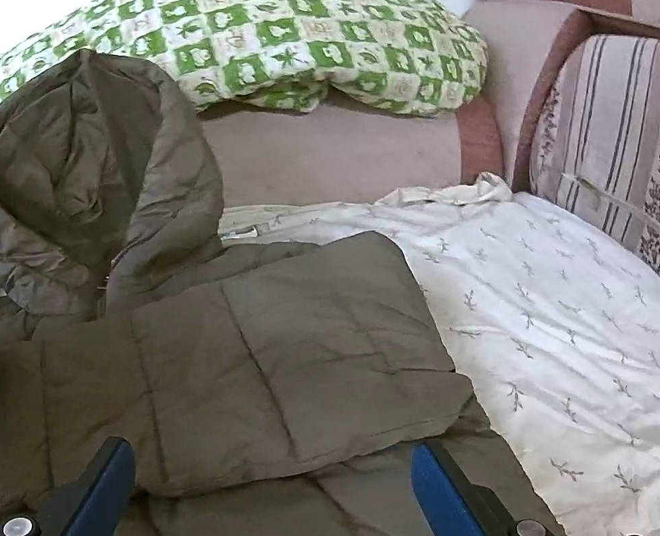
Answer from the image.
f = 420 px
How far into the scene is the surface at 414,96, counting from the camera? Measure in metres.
It's about 0.496 m away.
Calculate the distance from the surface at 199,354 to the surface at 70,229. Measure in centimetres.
I'd say 26.0 cm.
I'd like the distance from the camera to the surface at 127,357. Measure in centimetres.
It's about 25.5 cm away.
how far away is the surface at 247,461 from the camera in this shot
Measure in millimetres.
It's 196 mm away.
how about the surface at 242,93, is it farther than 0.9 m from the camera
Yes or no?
No.
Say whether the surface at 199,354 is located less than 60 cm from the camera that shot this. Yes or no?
Yes.
